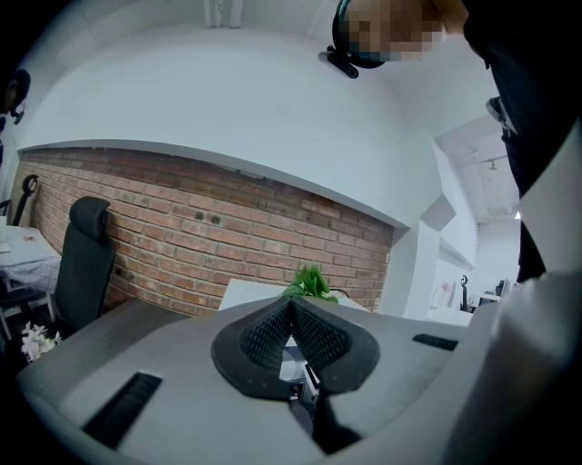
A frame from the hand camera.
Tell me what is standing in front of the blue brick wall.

The brick wall is reddish-brown rather than blue, and a black high-backed chair and a green plant are in front of it.

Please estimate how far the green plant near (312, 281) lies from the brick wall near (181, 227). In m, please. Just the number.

0.54

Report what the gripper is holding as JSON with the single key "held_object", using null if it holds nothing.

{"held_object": null}

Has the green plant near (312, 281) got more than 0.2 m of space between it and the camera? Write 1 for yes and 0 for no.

1

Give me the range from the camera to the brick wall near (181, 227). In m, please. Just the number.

0.47

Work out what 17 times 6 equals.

102

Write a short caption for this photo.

Gripper's view of a bright office

